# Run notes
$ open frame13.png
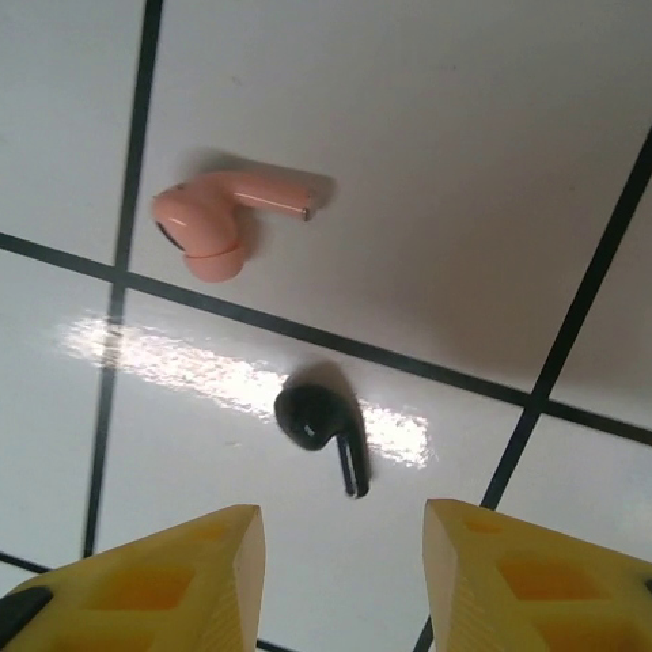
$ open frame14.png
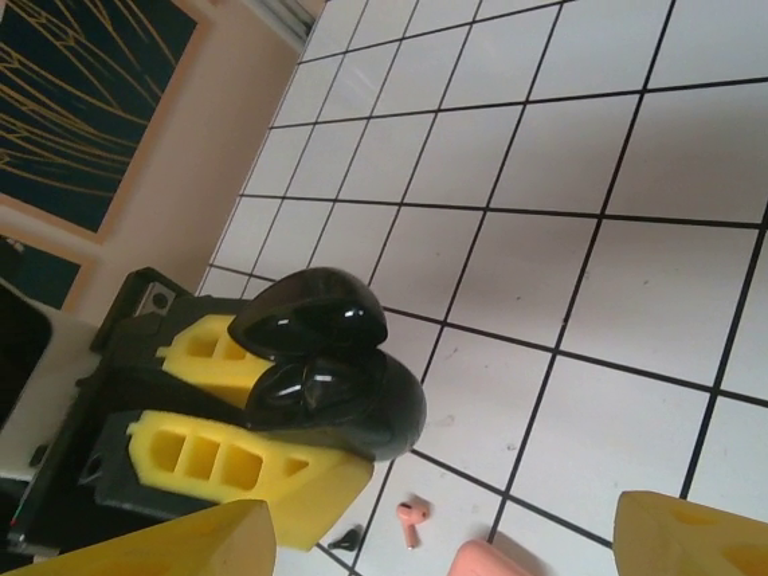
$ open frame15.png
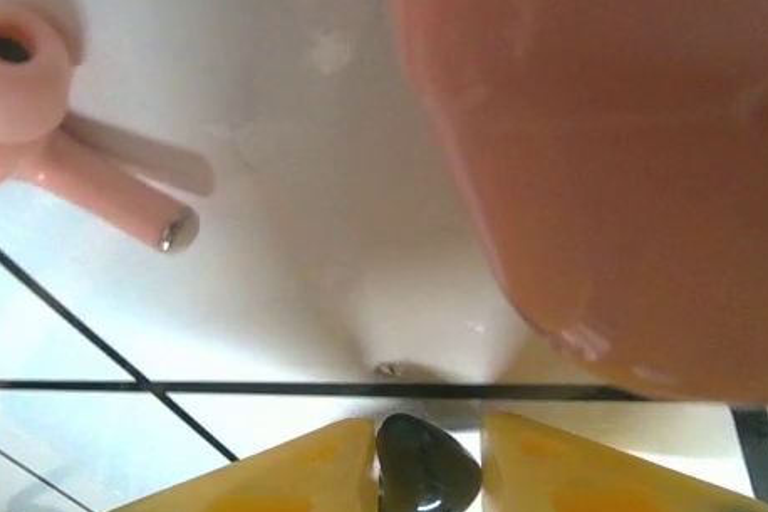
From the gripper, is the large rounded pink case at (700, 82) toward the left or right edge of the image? Right
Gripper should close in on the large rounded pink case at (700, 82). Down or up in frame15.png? Up
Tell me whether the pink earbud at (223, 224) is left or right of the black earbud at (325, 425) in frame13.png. Left
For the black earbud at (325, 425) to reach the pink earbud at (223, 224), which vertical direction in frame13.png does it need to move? Up
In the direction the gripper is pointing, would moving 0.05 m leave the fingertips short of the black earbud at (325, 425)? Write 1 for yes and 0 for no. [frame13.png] 0
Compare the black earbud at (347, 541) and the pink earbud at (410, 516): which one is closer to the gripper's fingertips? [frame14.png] The pink earbud
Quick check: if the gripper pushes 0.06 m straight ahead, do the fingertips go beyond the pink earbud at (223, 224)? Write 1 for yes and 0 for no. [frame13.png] 1
